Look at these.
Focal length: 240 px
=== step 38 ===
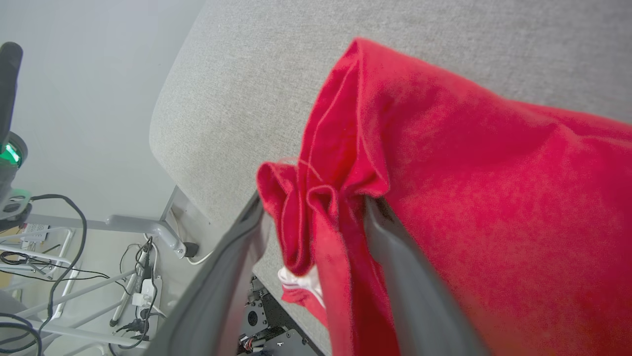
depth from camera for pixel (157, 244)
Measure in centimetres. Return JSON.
{"result_cm": 100.1}
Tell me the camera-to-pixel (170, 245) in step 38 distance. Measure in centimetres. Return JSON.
{"result_cm": 80.5}
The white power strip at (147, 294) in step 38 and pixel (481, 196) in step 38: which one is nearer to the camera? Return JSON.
{"result": "pixel (481, 196) in step 38"}
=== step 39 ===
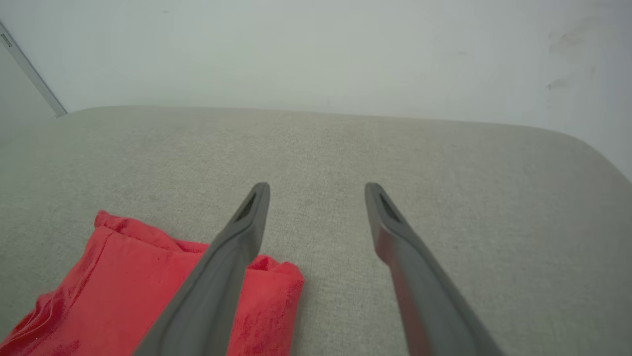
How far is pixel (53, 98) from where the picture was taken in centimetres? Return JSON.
{"result_cm": 80.5}
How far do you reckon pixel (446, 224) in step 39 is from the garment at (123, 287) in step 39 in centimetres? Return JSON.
{"result_cm": 29.4}
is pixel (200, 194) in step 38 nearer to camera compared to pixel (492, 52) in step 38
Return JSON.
{"result": false}
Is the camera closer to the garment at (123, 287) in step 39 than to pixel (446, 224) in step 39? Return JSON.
{"result": true}
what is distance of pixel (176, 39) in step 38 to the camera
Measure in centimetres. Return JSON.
{"result_cm": 54.4}
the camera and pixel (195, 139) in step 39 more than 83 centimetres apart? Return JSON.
{"result": false}
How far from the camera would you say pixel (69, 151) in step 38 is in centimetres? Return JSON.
{"result_cm": 61.1}
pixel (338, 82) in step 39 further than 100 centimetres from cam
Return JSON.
{"result": false}
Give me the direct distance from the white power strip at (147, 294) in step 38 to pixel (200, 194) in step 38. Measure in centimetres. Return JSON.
{"result_cm": 95.9}
